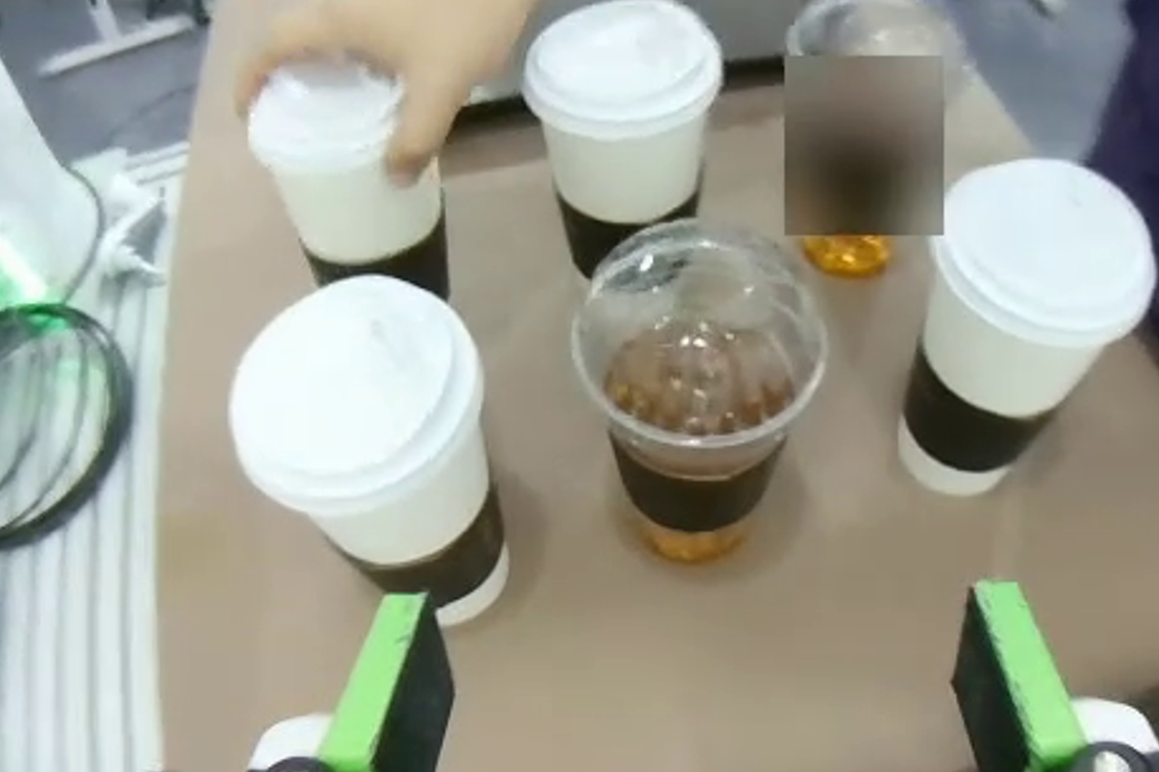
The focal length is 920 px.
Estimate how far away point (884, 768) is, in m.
0.37
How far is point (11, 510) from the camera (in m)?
0.56
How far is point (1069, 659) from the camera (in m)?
0.40
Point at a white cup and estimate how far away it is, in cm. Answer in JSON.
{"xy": [626, 74], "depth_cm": 38.0}
